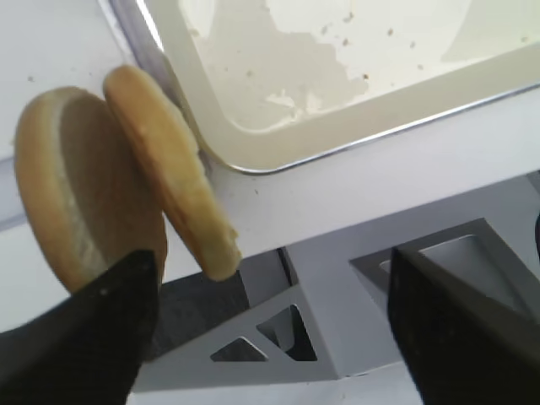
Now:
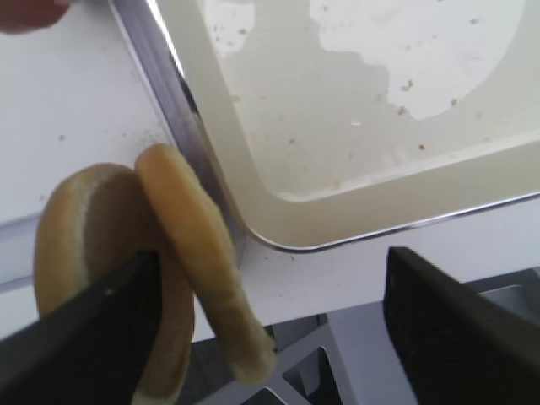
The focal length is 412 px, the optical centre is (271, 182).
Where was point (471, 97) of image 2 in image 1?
[405, 26]
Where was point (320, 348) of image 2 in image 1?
[292, 306]
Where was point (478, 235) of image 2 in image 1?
[421, 160]
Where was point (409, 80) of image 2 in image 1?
[350, 12]
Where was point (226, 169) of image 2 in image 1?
[189, 96]
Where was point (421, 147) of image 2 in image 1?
[365, 76]
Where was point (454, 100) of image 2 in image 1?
[390, 30]
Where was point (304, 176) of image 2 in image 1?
[262, 109]
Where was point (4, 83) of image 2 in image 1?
out of view
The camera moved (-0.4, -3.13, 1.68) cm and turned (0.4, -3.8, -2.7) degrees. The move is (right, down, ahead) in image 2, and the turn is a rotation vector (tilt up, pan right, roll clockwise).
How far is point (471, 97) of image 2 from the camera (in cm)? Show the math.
Match in image 1: (405, 26)
Lens distortion: small
Without the rotation = (405, 26) rotated by (-0.4, 3.8, 2.7) degrees = (443, 33)
Disparity in y = 33 - 97 = -64 px
Pixels from centre = 33 - 182 = -149 px
Depth = (focal length * move down - pixels from centre * move ahead) / disparity = (412 * (-3.13) - (-149) * 1.68) / (-64) = (-1289.56 - (-250.32)) / (-64) = -1039.24 / (-64) = 16.2 cm
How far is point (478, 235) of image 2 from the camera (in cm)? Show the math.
Match in image 1: (421, 160)
Lens distortion: small
Without the rotation = (421, 160) rotated by (-0.4, 3.8, 2.7) degrees = (454, 170)
Disparity in y = 170 - 235 = -65 px
Pixels from centre = 170 - 182 = -12 px
Depth = (focal length * move down - pixels from centre * move ahead) / disparity = (412 * (-3.13) - (-12) * 1.68) / (-65) = (-1289.56 - (-20.16)) / (-65) = -1269.4 / (-65) = 19.5 cm
